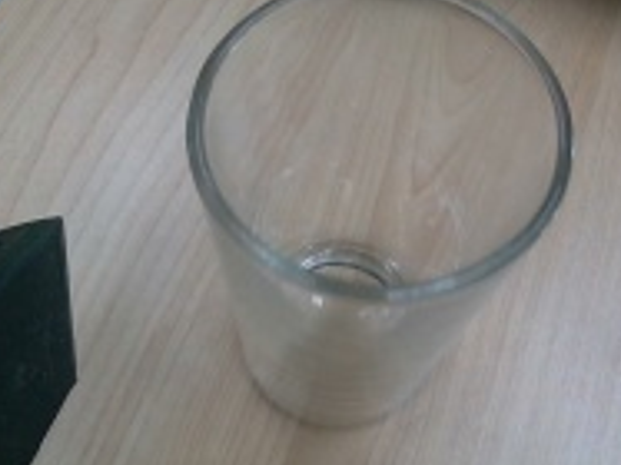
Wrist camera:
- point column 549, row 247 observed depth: 0.232 m
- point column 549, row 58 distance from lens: 0.265 m
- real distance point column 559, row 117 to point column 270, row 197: 0.082 m
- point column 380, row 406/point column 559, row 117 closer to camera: point column 559, row 117
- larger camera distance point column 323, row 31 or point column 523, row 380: point column 523, row 380
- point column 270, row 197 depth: 0.186 m
